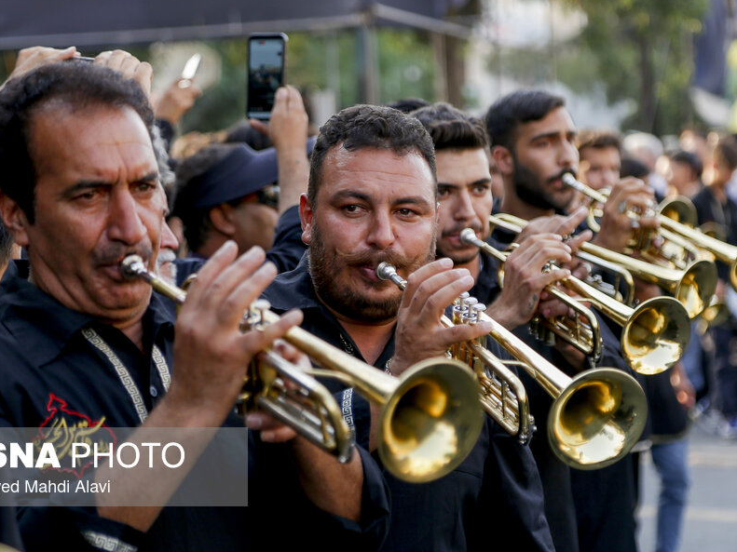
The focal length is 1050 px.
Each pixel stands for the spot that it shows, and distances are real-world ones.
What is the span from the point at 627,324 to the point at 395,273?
1.08m

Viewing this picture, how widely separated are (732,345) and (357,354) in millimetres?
6952

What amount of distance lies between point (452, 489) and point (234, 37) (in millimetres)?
4850

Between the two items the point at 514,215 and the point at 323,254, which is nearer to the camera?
the point at 323,254

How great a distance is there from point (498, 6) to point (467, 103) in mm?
2012

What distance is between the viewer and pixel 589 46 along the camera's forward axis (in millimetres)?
18699

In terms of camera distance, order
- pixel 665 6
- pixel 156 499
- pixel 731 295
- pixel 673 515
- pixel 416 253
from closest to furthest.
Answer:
pixel 156 499 → pixel 416 253 → pixel 673 515 → pixel 731 295 → pixel 665 6

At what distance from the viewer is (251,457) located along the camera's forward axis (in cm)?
195

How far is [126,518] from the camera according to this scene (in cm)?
162

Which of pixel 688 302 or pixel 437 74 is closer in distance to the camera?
pixel 688 302

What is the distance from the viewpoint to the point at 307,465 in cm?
186

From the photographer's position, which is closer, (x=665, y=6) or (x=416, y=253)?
(x=416, y=253)

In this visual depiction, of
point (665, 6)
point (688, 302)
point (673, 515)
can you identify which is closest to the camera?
point (688, 302)

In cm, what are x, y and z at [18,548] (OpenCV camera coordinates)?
(-48, 37, 144)

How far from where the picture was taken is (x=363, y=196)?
7.78 ft

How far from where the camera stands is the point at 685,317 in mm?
3128

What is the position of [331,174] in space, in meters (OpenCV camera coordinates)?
(-0.09, -0.24, 2.43)

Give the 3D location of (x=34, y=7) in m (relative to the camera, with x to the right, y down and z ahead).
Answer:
(-2.02, -1.62, 6.38)

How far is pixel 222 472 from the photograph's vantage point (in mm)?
1882

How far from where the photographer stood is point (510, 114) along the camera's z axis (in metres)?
4.17

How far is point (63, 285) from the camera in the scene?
1.89 m

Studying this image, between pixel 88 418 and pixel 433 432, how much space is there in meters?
0.60

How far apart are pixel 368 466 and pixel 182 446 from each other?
0.44 m
